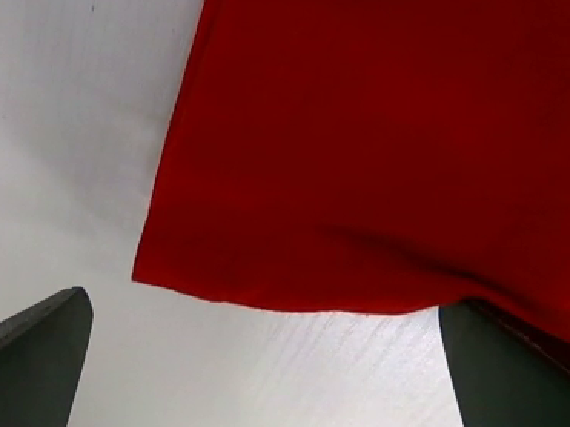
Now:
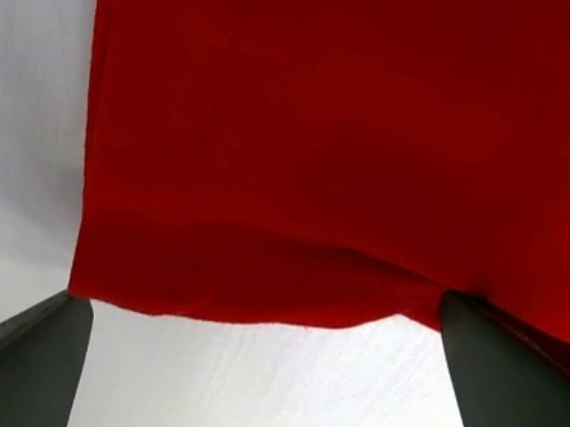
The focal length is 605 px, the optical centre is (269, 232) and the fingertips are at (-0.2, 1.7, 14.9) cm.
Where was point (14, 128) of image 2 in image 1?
[109, 102]
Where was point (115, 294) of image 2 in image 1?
[175, 277]
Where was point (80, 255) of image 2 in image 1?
[147, 236]
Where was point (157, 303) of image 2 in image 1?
[213, 288]
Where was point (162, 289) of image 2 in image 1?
[219, 274]
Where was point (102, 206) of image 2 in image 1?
[174, 187]
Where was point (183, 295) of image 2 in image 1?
[239, 281]
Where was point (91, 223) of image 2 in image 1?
[161, 204]
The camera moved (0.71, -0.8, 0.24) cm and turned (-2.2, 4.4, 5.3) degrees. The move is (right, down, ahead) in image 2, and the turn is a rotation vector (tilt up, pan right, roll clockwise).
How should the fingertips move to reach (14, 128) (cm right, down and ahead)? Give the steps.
In image 1: (109, 102)
Lens distortion: small
Without the rotation = (109, 102) rotated by (2.2, -4.4, -5.3) degrees = (44, 92)
Disparity in y = 92 - 128 = -36 px
Pixels from centre = 92 - 232 = -140 px
Depth = (focal length × move down - pixels from centre × move ahead) / disparity = (605 × (-0.8) - (-140) × 0.24) / (-36) = (-484 - (-33.6)) / (-36) = -450.4 / (-36) = 12.5 cm
Right of the camera = (x - centre x) × depth / focal length = (14 - 269) × 12.5 / 605 = -5.3 cm
Down from the camera = (y - centre y) × depth / focal length = (128 - 232) × 12.5 / 605 = -2.1 cm
Offset = (right, down, depth) - fingertips = (-5.3, -2.1, 12.5) - (-0.2, 1.7, 14.9) = (-5.1, -3.8, -2.4) cm
Between the fingers? no
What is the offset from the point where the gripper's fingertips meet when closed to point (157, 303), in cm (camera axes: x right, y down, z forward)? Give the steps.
In image 1: (213, 288)
Lens distortion: small
Without the rotation = (213, 288) rotated by (2.2, -4.4, -5.3) degrees = (170, 272)
Disparity in y = 272 - 303 = -31 px
Pixels from centre = 272 - 232 = 40 px
Depth = (focal length × move down - pixels from centre × move ahead) / disparity = (605 × (-0.8) - 40 × 0.24) / (-31) = (-484 - 9.6) / (-31) = -493.6 / (-31) = 15.9 cm
Right of the camera = (x - centre x) × depth / focal length = (157 - 269) × 15.9 / 605 = -2.9 cm
Down from the camera = (y - centre y) × depth / focal length = (303 - 232) × 15.9 / 605 = 1.9 cm
Offset = (right, down, depth) - fingertips = (-2.9, 1.9, 15.9) - (-0.2, 1.7, 14.9) = (-2.7, 0.2, 1.0) cm
Between the fingers? maybe
